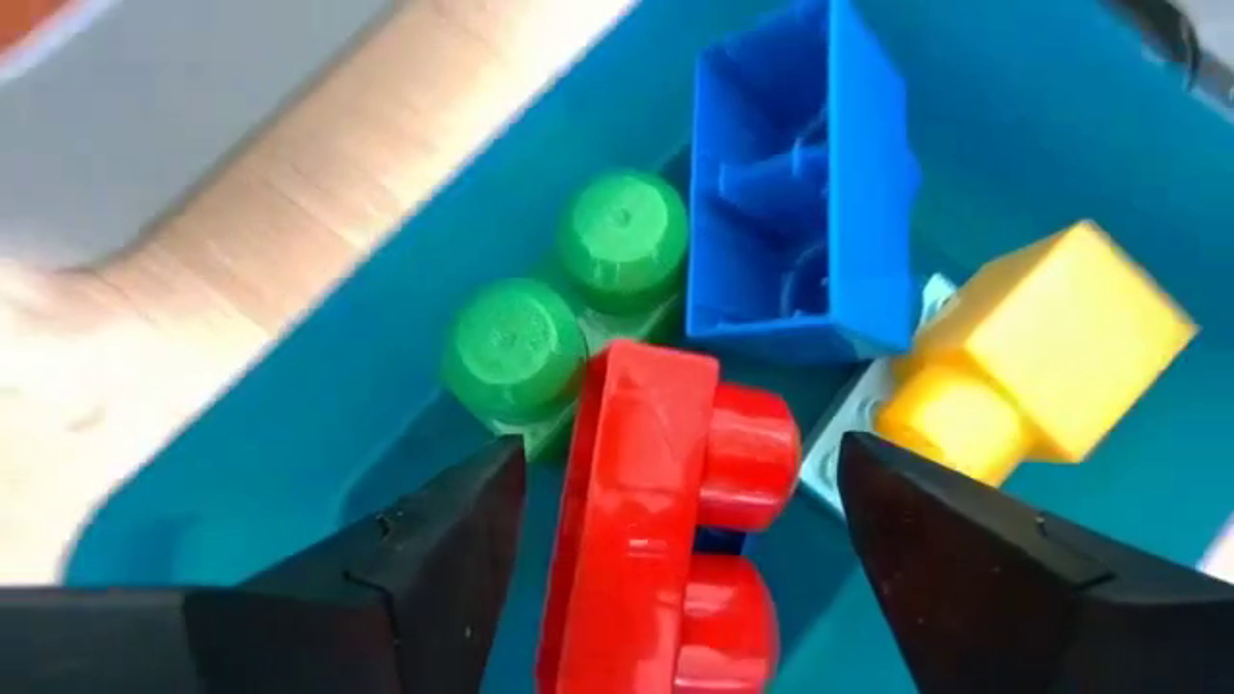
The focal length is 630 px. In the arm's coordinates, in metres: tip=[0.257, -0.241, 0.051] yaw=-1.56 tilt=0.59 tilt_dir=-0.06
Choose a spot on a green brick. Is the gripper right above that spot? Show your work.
Green brick: at (560, 317)
Where the gripper would land: (677, 458)
Error right in the picture: about -0.021 m
Error up in the picture: about 0.027 m
Picture right, in the arm's axes = (cos(yaw), sin(yaw)) = (cos(-1.56), sin(-1.56)) = (0.011, -1.000)
Picture up, in the arm's axes = (-sin(yaw), cos(yaw)) = (1.000, 0.011)
Move = error right * picture right + error up * picture up = -0.021 * (0.011, -1.000) + 0.027 * (1.000, 0.011) = (0.027, 0.021) m
New position = tip + move = (0.257, -0.241) + (0.027, 0.021) = (0.284, -0.220) m
Distance to move = sqrt(0.027^2 + 0.021^2) = 0.034 m
Lined up (within 0.02 m)? 0.034 >= 0.02, so no
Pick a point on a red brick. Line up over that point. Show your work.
Red brick: at (664, 504)
Where the gripper would land: (677, 458)
Error right in the picture: about -0.003 m
Error up in the picture: about -0.008 m
Picture right, in the arm's axes = (cos(yaw), sin(yaw)) = (cos(-1.56), sin(-1.56)) = (0.011, -1.000)
Picture up, in the arm's axes = (-sin(yaw), cos(yaw)) = (1.000, 0.011)
Move = error right * picture right + error up * picture up = -0.003 * (0.011, -1.000) + (-0.008) * (1.000, 0.011) = (-0.008, 0.003) m
New position = tip + move = (0.257, -0.241) + (-0.008, 0.003) = (0.249, -0.238) m
Distance to move = sqrt((-0.008)^2 + 0.003^2) = 0.009 m
Lined up before the move (within 0.02 m)? 0.009 < 0.02, so yes
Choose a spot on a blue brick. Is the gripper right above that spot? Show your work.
Blue brick: at (791, 193)
Where the gripper would land: (677, 458)
Error right in the picture: about 0.024 m
Error up in the picture: about 0.052 m
Picture right, in the arm's axes = (cos(yaw), sin(yaw)) = (cos(-1.56), sin(-1.56)) = (0.011, -1.000)
Picture up, in the arm's axes = (-sin(yaw), cos(yaw)) = (1.000, 0.011)
Move = error right * picture right + error up * picture up = 0.024 * (0.011, -1.000) + 0.052 * (1.000, 0.011) = (0.052, -0.023) m
New position = tip + move = (0.257, -0.241) + (0.052, -0.023) = (0.309, -0.264) m
Distance to move = sqrt(0.052^2 + (-0.023)^2) = 0.057 m
Lined up (within 0.02 m)? 0.057 >= 0.02, so no
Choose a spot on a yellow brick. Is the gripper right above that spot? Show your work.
Yellow brick: at (1030, 357)
Where the gripper would land: (677, 458)
Error right in the picture: about 0.066 m
Error up in the picture: about 0.018 m
Picture right, in the arm's axes = (cos(yaw), sin(yaw)) = (cos(-1.56), sin(-1.56)) = (0.011, -1.000)
Picture up, in the arm's axes = (-sin(yaw), cos(yaw)) = (1.000, 0.011)
Move = error right * picture right + error up * picture up = 0.066 * (0.011, -1.000) + 0.018 * (1.000, 0.011) = (0.019, -0.066) m
New position = tip + move = (0.257, -0.241) + (0.019, -0.066) = (0.276, -0.307) m
Distance to move = sqrt(0.019^2 + (-0.066)^2) = 0.069 m
Lined up (within 0.02 m)? 0.069 >= 0.02, so no
